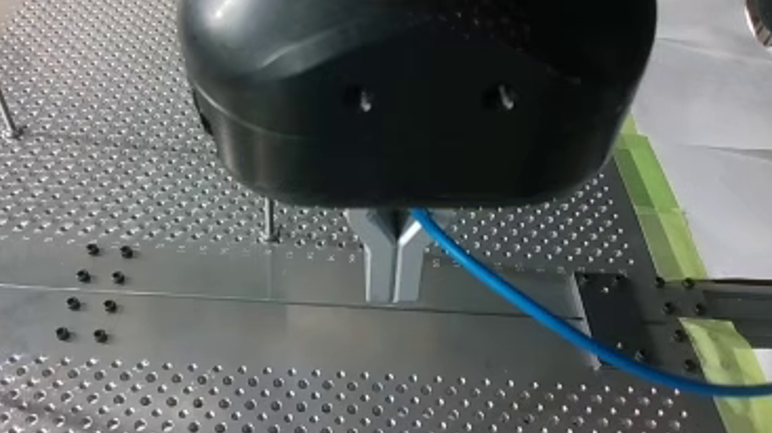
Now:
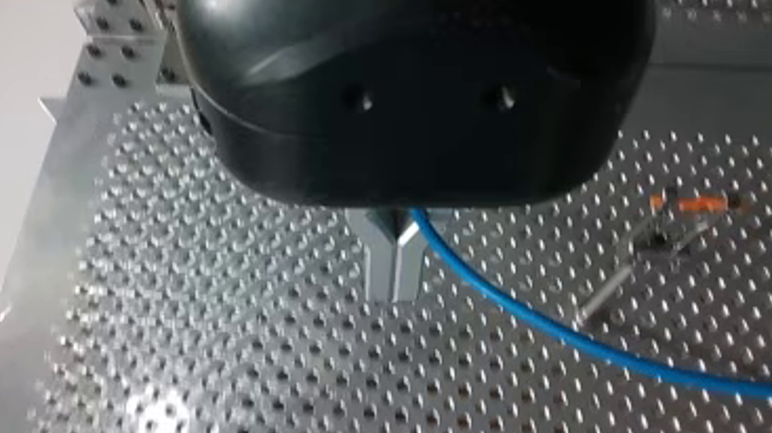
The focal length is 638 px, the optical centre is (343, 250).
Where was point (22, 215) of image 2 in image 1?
out of view
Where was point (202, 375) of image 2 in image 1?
out of view
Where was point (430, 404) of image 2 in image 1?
out of view
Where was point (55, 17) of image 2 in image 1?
out of view
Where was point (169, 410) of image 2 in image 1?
out of view
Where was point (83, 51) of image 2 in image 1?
out of view
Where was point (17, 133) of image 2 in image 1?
out of view
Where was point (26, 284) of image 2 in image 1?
out of view
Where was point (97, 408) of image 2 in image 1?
out of view
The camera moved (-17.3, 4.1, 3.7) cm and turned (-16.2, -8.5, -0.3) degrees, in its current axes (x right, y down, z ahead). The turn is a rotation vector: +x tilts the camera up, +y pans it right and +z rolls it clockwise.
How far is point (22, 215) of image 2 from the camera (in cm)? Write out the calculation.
Same point in image 1: out of view, so can't triangulate
Depth by eye ≈ 50.0 cm
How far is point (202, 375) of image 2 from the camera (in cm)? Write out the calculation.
Same point in image 1: out of view, so can't triangulate
Depth by eye ≈ 43.0 cm
